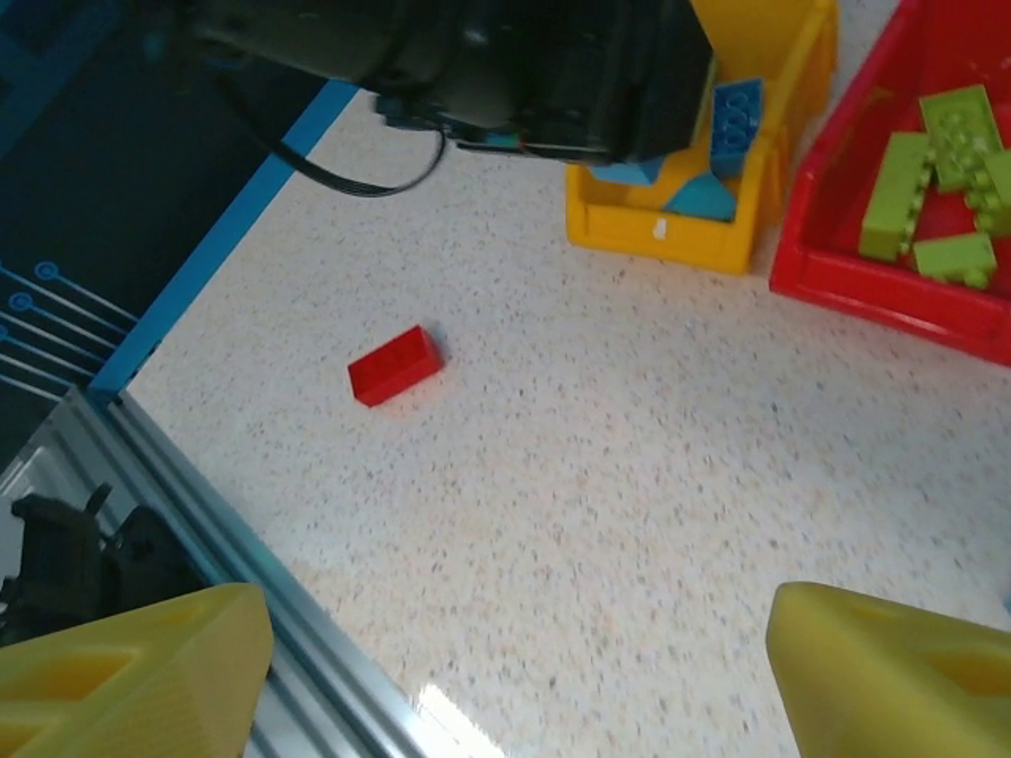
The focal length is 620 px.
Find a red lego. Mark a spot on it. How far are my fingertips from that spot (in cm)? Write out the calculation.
Where the fingertips would meet: pixel (517, 615), depth ≈ 9.3 cm
Red lego: pixel (408, 359), depth ≈ 43.3 cm
Forward = object depth − fingertip depth = 43.3 − 9.3 = 34.0 cm
Right of the fingertips ≈ -7.1 cm
Down from the fingertips ≈ -5.3 cm
Distance = √(forward² + right² + down²) = √(34.0² + (-7.1)² + (-5.3)²) = 35.1 cm
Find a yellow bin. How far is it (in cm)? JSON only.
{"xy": [777, 40], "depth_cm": 39.3}
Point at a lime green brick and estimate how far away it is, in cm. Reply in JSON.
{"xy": [890, 220], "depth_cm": 32.2}
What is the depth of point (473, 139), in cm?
23.4
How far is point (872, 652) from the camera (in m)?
0.068
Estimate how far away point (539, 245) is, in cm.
45.8
